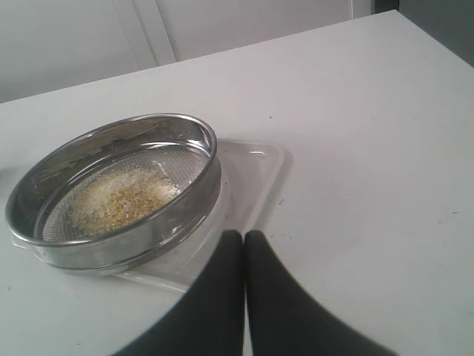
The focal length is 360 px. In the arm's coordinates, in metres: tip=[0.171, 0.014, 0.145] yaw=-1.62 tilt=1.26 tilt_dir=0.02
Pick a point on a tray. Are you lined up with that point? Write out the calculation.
Tray: pixel (251, 178)
Spot straight below the gripper: below the image
Gap right in the image ≈ -0.014 m
Gap up in the image ≈ 0.212 m
Image right, in the arm's axes = (cos(yaw), sin(yaw)) = (cos(-1.62), sin(-1.62)) = (-0.049, -0.999)
Image up, in the arm's axes = (-sin(yaw), cos(yaw)) = (0.999, -0.049)
Move = gap right × image right + gap up × image up = -0.014 × (-0.049, -0.999) + 0.212 × (0.999, -0.049) = (0.212, 0.004) m
Goal = tip + move = (0.171, 0.014) + (0.212, 0.004) = (0.383, 0.018) m
Length of the move = √(0.212² + 0.004²) = 0.212 m
Lined up (within 0.02 m)? 0.212 ≥ 0.02, so no
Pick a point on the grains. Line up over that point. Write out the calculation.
Grains: pixel (119, 194)
Spot straight below the gripper: below the image
Gap right in the image ≈ -0.141 m
Gap up in the image ≈ 0.188 m
Image right, in the arm's axes = (cos(yaw), sin(yaw)) = (cos(-1.62), sin(-1.62)) = (-0.049, -0.999)
Image up, in the arm's axes = (-sin(yaw), cos(yaw)) = (0.999, -0.049)
Move = gap right × image right + gap up × image up = -0.141 × (-0.049, -0.999) + 0.188 × (0.999, -0.049) = (0.195, 0.132) m
Goal = tip + move = (0.171, 0.014) + (0.195, 0.132) = (0.366, 0.146) m
Length of the move = √(0.195² + 0.132²) = 0.235 m
Lined up before moving (within 0.02 m)? 0.235 ≥ 0.02, so no
